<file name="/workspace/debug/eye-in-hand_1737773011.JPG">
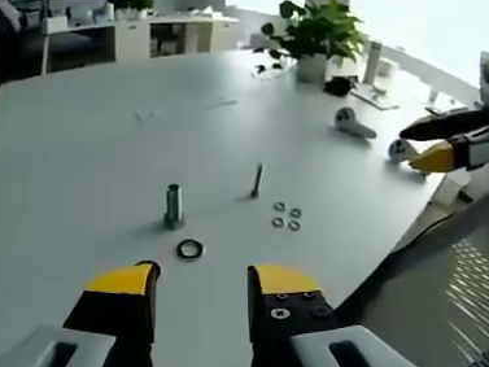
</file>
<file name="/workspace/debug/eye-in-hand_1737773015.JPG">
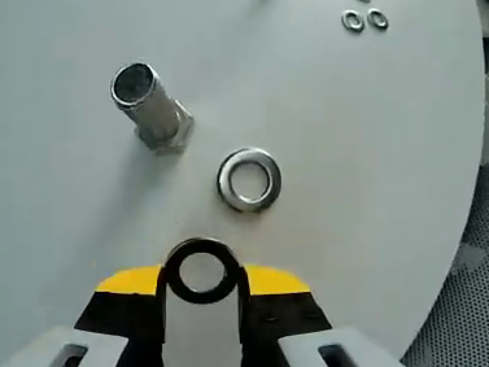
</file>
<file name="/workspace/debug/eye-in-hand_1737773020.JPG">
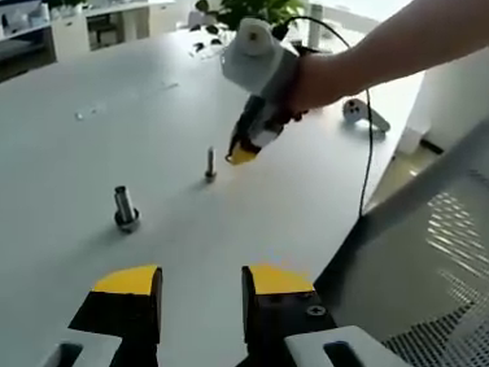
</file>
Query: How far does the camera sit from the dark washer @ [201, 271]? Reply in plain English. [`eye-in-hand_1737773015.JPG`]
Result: About 14.7 cm from the camera.
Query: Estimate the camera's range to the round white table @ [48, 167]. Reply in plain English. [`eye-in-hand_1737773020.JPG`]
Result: It's 39.9 cm away.
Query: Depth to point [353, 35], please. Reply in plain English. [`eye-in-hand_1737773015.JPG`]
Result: Depth: 16.5 cm.
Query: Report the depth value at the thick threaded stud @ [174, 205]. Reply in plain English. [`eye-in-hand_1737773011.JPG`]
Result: I'd estimate 34.6 cm.
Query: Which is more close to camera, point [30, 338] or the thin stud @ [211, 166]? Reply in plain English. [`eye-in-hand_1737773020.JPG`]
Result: Should be point [30, 338].
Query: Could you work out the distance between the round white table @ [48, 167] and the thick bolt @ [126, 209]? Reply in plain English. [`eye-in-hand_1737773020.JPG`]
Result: approx 22.4 cm
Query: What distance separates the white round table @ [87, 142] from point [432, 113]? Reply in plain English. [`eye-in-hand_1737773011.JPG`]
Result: Just about 132.3 cm.
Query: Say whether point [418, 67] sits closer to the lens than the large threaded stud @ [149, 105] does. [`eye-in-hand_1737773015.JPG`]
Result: No.
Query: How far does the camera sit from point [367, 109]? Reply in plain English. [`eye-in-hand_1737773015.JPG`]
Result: Maybe 16.2 cm.
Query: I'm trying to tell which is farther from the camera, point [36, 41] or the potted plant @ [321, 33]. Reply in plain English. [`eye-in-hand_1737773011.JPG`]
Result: It would be point [36, 41].
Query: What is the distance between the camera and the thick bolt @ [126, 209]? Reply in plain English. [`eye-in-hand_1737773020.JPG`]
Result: That's 31.5 cm.
